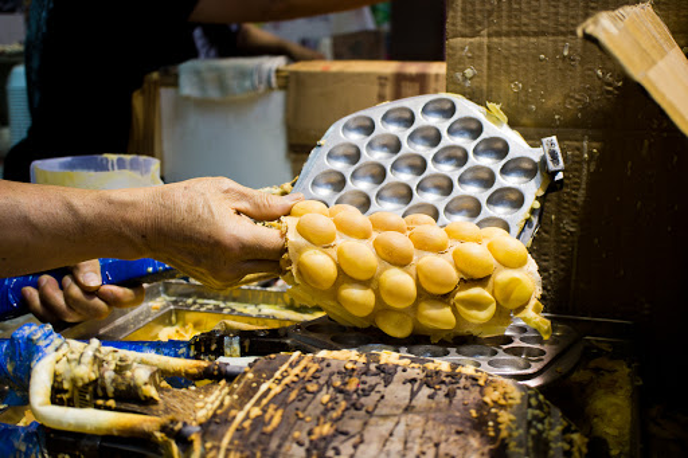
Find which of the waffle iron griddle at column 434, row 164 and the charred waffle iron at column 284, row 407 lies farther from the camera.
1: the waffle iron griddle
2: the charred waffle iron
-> 1
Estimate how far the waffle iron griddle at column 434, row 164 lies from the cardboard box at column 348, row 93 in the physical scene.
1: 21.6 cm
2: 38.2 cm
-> 2
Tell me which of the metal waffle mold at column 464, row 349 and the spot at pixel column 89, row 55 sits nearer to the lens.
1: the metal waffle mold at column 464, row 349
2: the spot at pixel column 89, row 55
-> 1
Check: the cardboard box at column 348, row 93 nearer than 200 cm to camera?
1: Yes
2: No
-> 1
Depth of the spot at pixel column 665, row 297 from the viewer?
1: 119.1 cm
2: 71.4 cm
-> 2
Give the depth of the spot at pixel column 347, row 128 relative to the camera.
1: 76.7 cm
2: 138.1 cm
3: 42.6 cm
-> 1
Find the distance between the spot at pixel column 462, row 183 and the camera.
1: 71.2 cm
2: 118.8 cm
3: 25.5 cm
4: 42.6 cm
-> 1
